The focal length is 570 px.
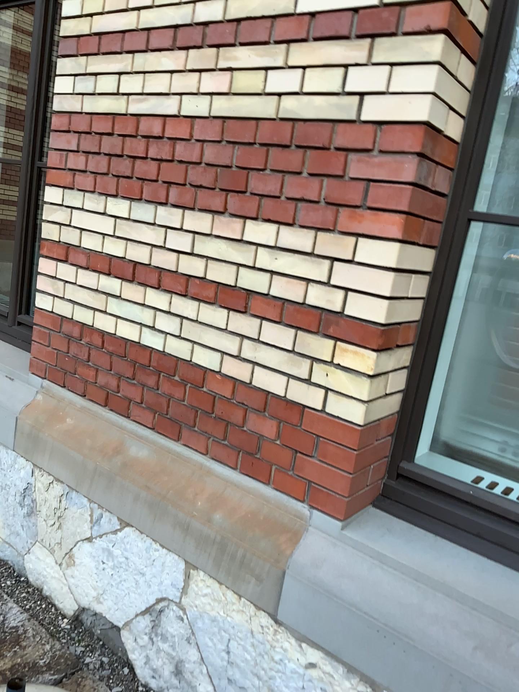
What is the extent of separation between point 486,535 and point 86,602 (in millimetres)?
1501

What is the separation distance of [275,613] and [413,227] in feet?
3.74

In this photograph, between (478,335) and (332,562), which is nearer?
(332,562)

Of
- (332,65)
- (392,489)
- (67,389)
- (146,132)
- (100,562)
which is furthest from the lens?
(67,389)

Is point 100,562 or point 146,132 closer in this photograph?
point 146,132

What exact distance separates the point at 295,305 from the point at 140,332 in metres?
0.67

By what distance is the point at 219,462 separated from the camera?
1.85 metres

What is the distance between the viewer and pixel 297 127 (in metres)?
1.60

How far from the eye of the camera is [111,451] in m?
2.08

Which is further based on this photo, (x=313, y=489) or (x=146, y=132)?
(x=146, y=132)

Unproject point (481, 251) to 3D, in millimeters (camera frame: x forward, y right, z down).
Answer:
(2127, 826, -323)

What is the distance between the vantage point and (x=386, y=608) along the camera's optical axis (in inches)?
56.5

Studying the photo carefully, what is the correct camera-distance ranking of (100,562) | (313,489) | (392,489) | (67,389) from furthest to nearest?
(67,389)
(100,562)
(392,489)
(313,489)

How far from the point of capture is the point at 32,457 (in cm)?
235

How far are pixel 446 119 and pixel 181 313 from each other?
99cm

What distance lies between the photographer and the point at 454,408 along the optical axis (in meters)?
2.21

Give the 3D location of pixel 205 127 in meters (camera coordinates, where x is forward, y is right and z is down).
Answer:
(1.81, -0.17, -0.67)

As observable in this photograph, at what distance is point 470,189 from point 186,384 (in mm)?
1064

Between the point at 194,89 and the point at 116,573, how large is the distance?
1.68 meters

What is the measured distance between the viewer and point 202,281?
1.86m

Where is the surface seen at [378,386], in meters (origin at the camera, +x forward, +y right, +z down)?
(1.58, 0.33, 0.13)

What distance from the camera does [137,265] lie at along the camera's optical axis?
2.04m

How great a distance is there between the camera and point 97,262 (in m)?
2.18
